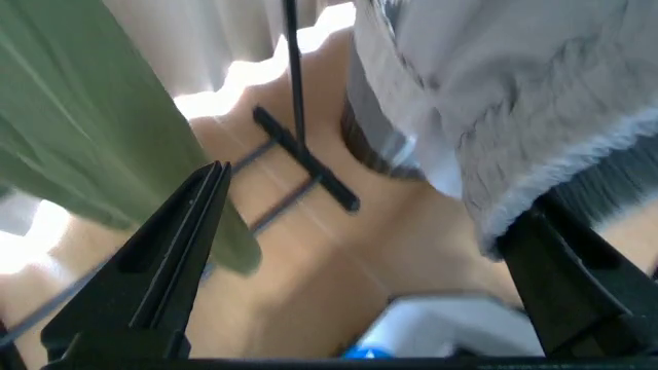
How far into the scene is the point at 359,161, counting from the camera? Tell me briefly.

Depth: 86.4 centimetres.

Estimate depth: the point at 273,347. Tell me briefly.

Looks like 67.2 centimetres.

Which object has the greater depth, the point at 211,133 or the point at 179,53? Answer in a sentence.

The point at 211,133 sits farther back.

